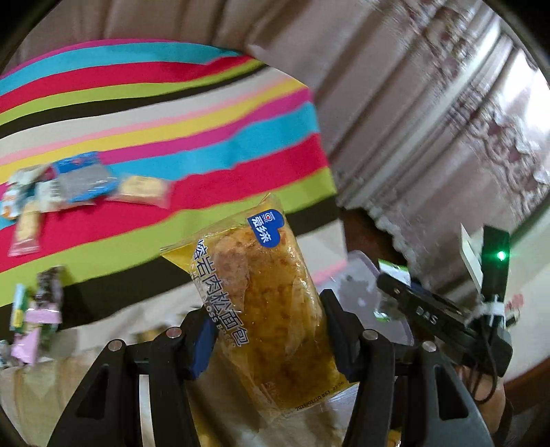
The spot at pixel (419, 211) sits one hundred thirty-one centimetres from the camera.
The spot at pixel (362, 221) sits one hundred fifty-nine centimetres from the camera.
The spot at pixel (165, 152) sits thirty centimetres from the camera.
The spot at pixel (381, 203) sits one hundred fifty-four centimetres from the camera.
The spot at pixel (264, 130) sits thirty-four centimetres from the camera.
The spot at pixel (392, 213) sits one hundred forty-eight centimetres from the camera.
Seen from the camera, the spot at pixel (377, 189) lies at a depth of one hundred fifty centimetres.
